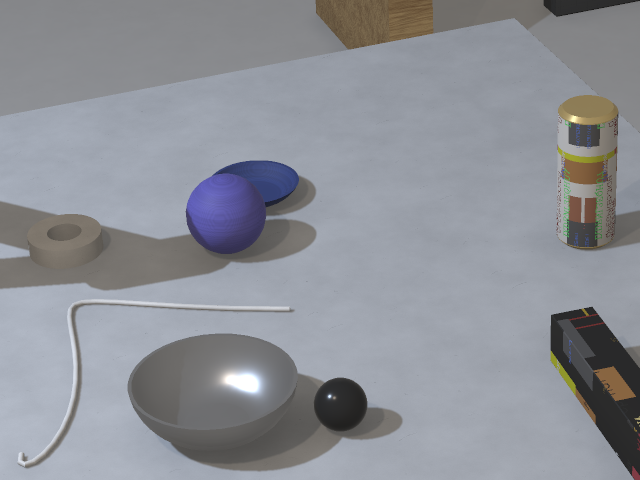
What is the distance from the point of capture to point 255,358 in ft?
5.393

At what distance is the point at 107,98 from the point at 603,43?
1.833 metres

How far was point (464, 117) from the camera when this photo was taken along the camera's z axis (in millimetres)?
2066

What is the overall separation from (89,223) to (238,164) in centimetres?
17.3

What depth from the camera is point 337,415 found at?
1575mm

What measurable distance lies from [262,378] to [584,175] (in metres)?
0.359

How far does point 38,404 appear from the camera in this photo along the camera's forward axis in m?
1.654

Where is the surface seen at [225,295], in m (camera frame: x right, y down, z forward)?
(-0.084, 0.049, 1.787)

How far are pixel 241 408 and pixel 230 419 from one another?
1.7 cm

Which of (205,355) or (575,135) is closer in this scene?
(205,355)

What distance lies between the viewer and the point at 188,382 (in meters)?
1.645

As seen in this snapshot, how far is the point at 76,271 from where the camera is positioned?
183.6cm

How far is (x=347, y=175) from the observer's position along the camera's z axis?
77.55 inches

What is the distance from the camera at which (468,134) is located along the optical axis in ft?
6.668

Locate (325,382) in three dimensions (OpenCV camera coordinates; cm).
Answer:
(0.4, 11.3, 159.4)

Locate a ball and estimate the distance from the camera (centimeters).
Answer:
(340,404), 157.4 centimeters

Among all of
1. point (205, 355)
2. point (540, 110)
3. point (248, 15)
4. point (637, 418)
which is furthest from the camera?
point (248, 15)

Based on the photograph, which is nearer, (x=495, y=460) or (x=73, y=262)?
(x=495, y=460)
